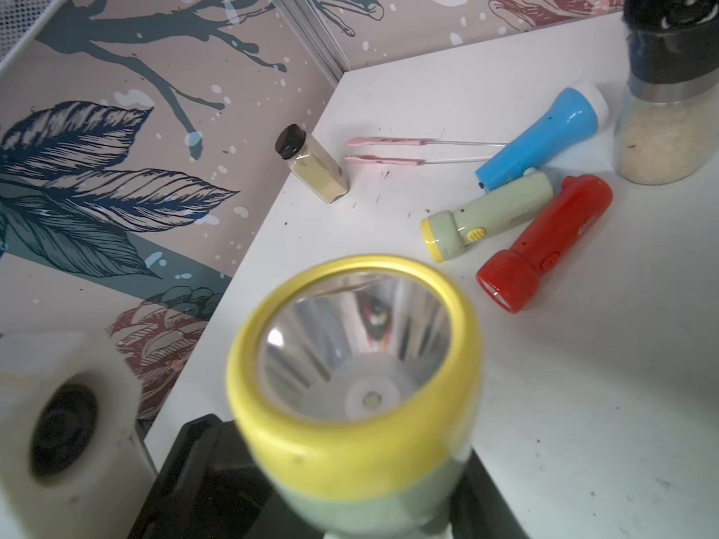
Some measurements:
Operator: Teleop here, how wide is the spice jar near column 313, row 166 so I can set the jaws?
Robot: It's about 5 cm across.
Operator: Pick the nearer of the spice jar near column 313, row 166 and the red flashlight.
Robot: Going with the red flashlight.
